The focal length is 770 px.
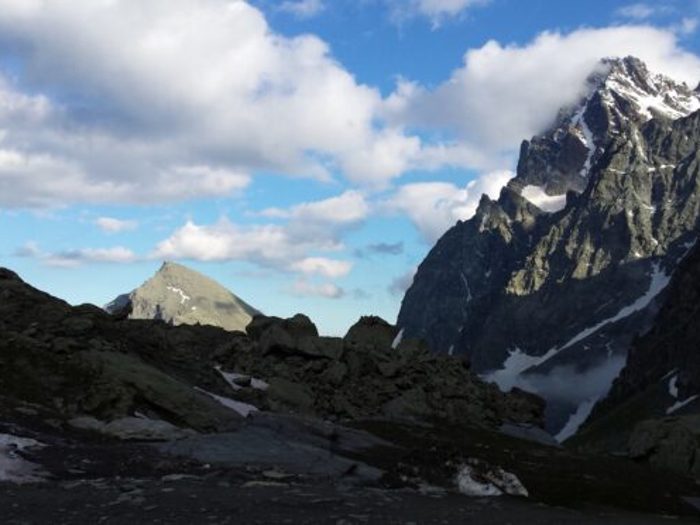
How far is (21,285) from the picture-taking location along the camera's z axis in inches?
2097

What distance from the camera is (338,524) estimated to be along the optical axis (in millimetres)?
14561

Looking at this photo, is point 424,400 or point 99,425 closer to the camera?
point 99,425

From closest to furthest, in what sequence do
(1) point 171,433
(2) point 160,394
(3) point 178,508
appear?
(3) point 178,508 < (1) point 171,433 < (2) point 160,394

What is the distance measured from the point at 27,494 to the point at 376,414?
41.0 m

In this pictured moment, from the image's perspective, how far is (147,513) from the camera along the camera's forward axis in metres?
14.6

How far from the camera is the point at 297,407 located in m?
52.5

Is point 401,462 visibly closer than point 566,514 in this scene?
No

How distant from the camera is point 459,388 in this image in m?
65.3

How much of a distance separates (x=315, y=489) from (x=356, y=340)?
188 ft

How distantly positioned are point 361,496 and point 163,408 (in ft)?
76.7

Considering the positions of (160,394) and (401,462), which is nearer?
(401,462)

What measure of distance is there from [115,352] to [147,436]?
18170 mm

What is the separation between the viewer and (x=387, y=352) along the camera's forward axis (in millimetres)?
70127

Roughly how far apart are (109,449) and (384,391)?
37490 millimetres

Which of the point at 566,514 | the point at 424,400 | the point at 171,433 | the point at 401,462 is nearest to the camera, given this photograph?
the point at 566,514

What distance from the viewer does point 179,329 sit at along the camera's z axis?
225ft

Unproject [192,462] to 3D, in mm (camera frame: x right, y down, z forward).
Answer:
(-4503, 5717, 21913)

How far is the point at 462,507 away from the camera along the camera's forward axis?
57.2ft

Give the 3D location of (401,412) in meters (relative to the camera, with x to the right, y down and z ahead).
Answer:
(3.69, 10.81, 55.81)

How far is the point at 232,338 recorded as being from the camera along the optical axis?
2714 inches

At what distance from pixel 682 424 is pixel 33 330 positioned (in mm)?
42736

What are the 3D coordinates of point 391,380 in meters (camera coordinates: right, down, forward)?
(3.31, 9.44, 62.08)
